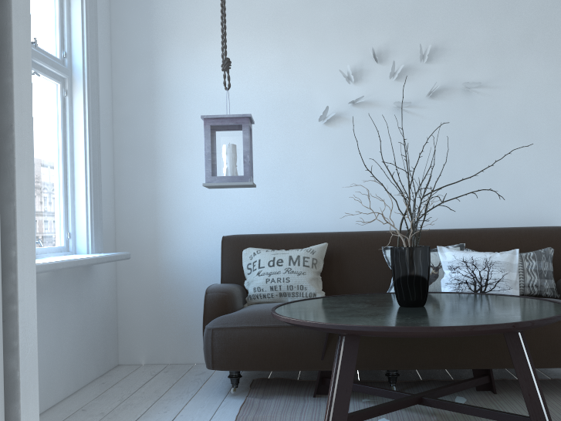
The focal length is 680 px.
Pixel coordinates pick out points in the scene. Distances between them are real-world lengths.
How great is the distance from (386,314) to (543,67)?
2325 mm

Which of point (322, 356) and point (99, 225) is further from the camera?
point (99, 225)

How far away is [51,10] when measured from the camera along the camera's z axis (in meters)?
3.81

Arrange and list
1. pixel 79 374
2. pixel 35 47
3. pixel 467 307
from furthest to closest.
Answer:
1. pixel 79 374
2. pixel 35 47
3. pixel 467 307

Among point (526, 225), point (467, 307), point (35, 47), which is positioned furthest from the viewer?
point (526, 225)

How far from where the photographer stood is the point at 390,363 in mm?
3382

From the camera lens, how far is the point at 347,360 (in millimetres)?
2693

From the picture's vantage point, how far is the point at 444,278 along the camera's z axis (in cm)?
383

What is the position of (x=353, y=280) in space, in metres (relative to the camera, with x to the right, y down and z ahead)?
(0.43, 0.42, 4.09)

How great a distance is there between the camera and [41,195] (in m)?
3.60

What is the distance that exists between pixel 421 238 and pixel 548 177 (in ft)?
3.06

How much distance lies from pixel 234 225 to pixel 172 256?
46 cm

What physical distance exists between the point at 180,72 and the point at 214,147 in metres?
1.59

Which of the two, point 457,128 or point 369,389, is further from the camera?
point 457,128

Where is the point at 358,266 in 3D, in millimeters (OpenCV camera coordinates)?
(469, 334, 4105)

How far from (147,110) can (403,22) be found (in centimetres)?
176

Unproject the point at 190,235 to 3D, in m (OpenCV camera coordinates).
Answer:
(-0.59, 0.16, 4.48)

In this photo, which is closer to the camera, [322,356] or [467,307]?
[467,307]

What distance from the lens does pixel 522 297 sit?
3305mm

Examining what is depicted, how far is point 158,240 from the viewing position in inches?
177

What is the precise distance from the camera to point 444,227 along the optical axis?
434 centimetres

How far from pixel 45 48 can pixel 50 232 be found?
100 cm

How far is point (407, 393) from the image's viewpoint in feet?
10.2
